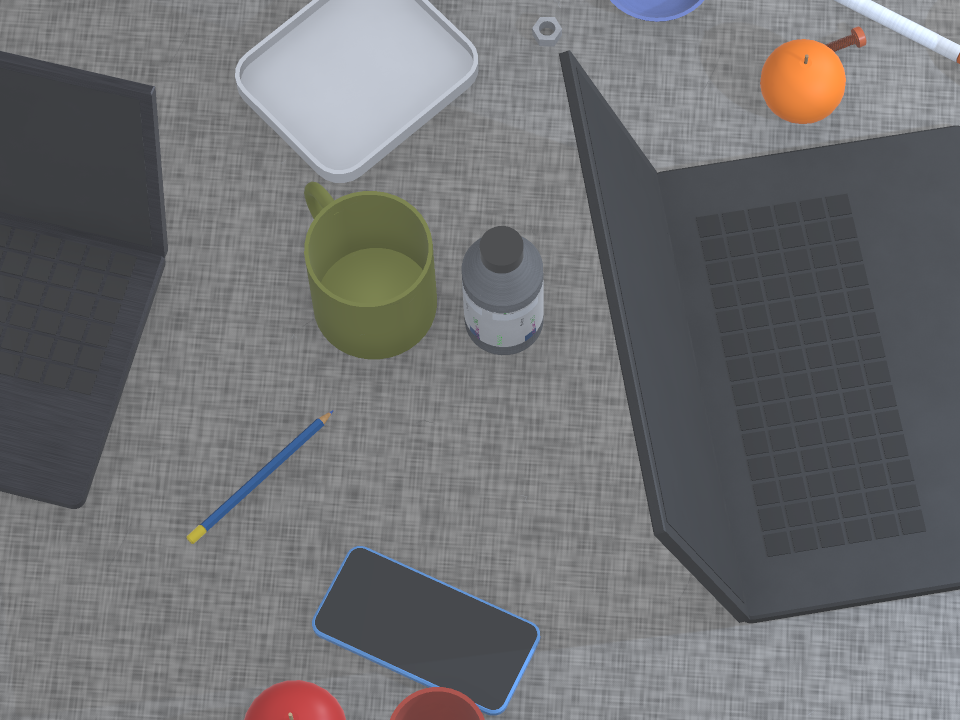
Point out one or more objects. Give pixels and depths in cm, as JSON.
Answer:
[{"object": "tray", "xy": [355, 79], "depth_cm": 238.8}, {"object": "bottle", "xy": [503, 292], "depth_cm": 221.6}]

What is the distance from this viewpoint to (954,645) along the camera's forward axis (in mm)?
2208

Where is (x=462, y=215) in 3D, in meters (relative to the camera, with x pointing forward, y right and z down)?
(2.345, -0.013, -0.105)

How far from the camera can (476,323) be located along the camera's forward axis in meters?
2.27

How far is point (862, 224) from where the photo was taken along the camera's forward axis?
7.619 feet

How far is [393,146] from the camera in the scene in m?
2.36

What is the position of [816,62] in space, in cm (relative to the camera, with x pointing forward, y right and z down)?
(232.5, 24.2, -21.4)

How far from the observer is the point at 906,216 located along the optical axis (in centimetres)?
232.4

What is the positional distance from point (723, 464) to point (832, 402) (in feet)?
0.30

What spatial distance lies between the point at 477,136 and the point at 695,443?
320mm

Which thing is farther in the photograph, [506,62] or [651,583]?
[506,62]

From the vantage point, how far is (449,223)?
2343 millimetres

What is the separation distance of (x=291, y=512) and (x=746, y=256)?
14.73 inches

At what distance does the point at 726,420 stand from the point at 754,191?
0.18 m

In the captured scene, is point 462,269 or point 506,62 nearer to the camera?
point 462,269

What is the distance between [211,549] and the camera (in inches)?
88.47

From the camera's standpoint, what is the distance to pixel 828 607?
2210mm
